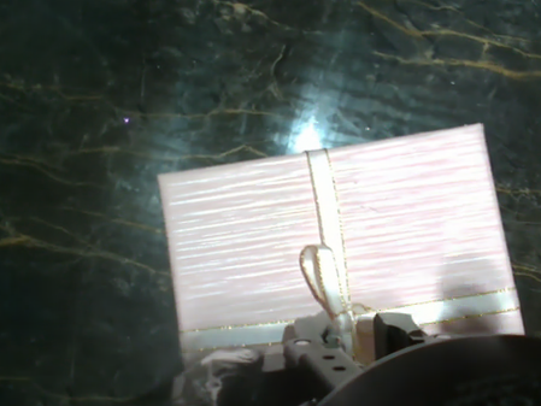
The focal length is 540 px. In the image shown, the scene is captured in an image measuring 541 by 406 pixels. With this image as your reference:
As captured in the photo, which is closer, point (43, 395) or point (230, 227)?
point (230, 227)

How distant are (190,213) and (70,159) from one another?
0.081 m

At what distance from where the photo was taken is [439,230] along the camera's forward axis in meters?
0.245

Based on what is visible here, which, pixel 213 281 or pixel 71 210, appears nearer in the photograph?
pixel 213 281

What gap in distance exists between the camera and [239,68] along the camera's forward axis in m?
0.288

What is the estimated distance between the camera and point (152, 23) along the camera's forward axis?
29.1 cm

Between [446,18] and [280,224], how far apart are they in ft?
0.479

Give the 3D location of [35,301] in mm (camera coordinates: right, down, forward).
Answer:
(-118, 50, 273)

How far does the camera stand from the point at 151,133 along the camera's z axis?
0.929 feet

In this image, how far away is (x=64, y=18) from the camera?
29.0 cm

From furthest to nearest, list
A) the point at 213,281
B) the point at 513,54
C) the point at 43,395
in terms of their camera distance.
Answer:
the point at 513,54 > the point at 43,395 > the point at 213,281

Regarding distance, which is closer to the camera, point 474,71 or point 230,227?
point 230,227

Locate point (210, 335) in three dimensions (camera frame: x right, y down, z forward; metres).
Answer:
(-0.027, 0.058, 0.239)

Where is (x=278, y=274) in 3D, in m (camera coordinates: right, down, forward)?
(0.004, 0.032, 0.242)

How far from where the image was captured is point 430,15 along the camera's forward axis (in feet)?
0.955

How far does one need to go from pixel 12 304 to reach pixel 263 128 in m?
0.155

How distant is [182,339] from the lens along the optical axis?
0.240 meters

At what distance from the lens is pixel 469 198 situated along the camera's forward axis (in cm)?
24.7

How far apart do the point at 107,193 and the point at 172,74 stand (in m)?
0.071

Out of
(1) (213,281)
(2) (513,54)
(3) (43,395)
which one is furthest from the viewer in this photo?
(2) (513,54)

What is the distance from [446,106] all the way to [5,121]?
0.229 meters

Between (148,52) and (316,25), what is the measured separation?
0.090 m

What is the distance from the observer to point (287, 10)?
0.292m
